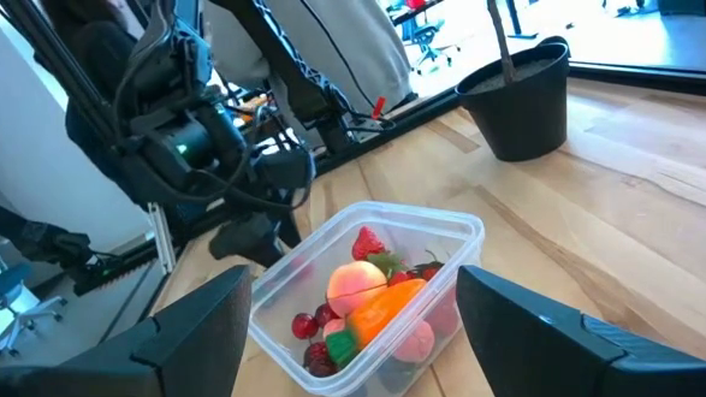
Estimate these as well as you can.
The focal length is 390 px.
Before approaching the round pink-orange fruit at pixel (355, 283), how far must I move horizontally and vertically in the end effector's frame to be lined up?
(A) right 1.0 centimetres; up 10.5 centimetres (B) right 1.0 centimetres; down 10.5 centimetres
B
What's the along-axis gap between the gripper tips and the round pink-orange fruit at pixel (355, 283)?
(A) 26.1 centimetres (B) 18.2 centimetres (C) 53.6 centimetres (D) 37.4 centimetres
B
